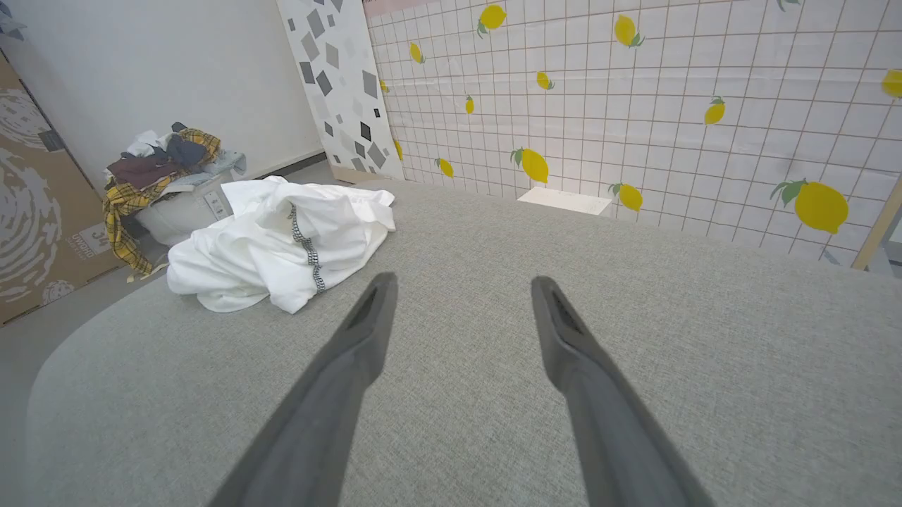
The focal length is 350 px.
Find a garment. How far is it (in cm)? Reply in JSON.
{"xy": [189, 134], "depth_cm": 121.2}
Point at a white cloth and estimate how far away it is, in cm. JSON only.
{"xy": [239, 263], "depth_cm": 28.6}
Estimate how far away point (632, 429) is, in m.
0.06
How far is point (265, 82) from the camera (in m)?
1.77
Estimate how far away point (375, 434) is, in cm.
19.5
